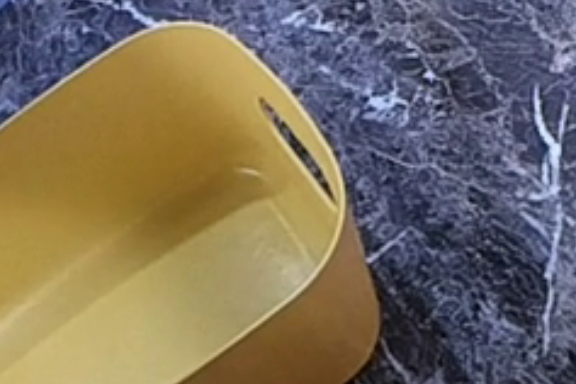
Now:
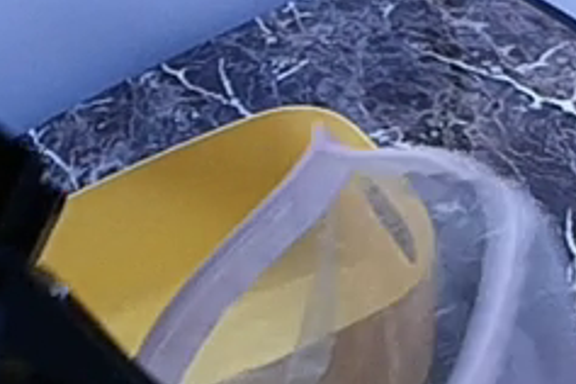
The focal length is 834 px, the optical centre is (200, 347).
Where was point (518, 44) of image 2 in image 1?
out of view
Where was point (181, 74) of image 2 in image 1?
out of view
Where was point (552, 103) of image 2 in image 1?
out of view
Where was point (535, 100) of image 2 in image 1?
out of view
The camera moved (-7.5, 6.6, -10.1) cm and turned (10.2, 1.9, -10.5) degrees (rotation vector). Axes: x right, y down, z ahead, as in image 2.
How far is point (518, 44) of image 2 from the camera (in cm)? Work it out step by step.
Same point in image 1: out of view, so can't triangulate
Depth by eye ≈ 71.3 cm
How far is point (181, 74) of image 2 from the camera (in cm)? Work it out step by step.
Same point in image 1: out of view, so can't triangulate
Depth by eye ≈ 84.9 cm
